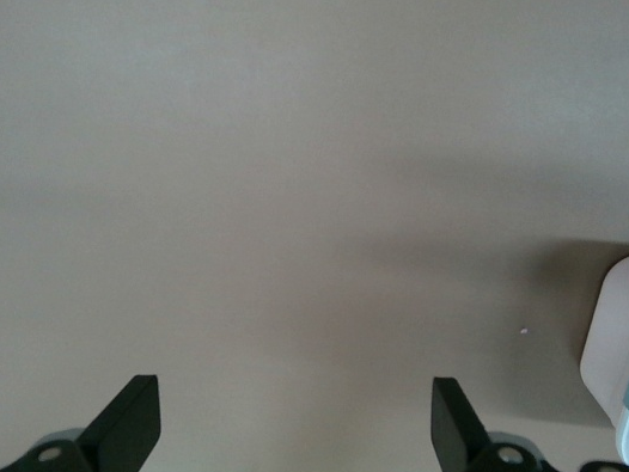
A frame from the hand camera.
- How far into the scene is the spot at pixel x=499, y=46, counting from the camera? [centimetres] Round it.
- The camera is 50 centimetres from the spot at pixel x=499, y=46.
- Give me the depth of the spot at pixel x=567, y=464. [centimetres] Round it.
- 64 centimetres.
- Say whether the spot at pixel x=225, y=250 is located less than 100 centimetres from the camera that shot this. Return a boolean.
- True
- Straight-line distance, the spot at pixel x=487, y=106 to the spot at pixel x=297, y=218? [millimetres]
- I'd say 255 millimetres.
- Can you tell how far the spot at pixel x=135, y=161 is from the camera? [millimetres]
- It's roughly 554 millimetres from the lens.
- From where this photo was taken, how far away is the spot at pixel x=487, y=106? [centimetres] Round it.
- Its depth is about 52 centimetres.
